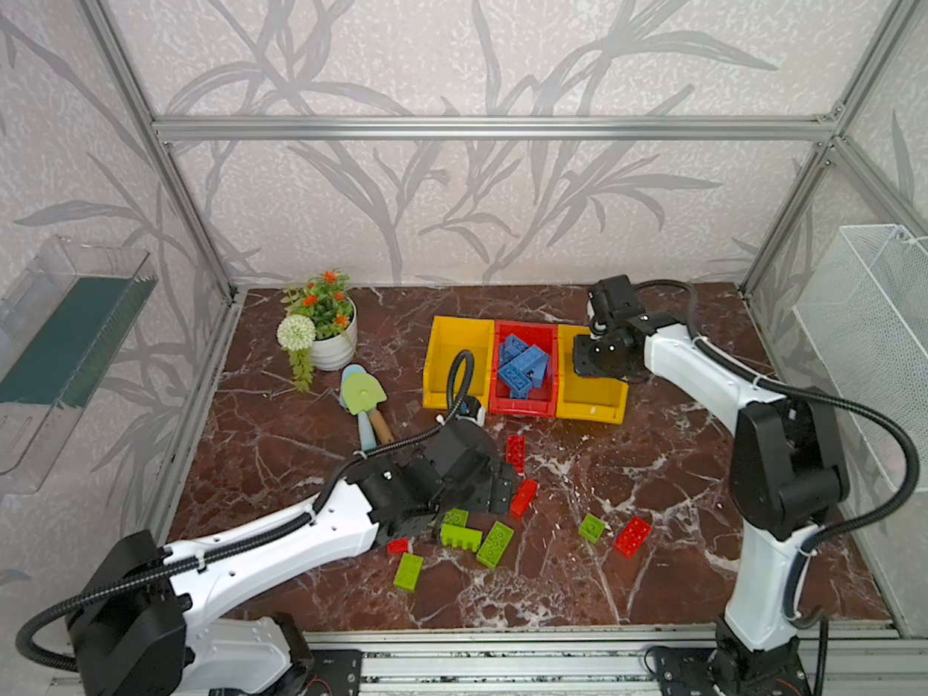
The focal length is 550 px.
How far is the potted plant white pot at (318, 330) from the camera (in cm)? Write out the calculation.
Edges: (279, 344), (356, 316)
Actual size ≈ 14.8 cm
Size in pixels = √((356 − 279)² + (344 − 316)²) = 82 px
Distance = focal length × actual size ÷ size in pixels = 550 × 14.8 ÷ 82 = 99.3 cm
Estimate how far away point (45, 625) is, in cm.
40.0
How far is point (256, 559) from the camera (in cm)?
45.9
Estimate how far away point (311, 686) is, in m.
0.74
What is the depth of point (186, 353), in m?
1.13
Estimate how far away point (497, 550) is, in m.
0.84
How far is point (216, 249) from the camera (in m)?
1.17
